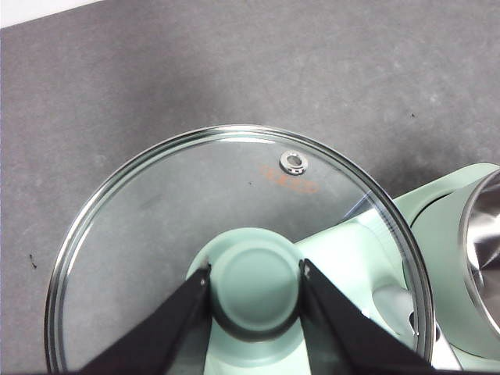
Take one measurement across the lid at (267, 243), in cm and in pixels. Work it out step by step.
Physical size: about 14.7 cm
Edges: (60, 251), (412, 238)
Size in the image = sqrt((412 - 60)^2 + (251 - 238)^2) = 352 px
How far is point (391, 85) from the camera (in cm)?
45.2
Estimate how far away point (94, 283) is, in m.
0.351
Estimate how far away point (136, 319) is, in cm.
35.0
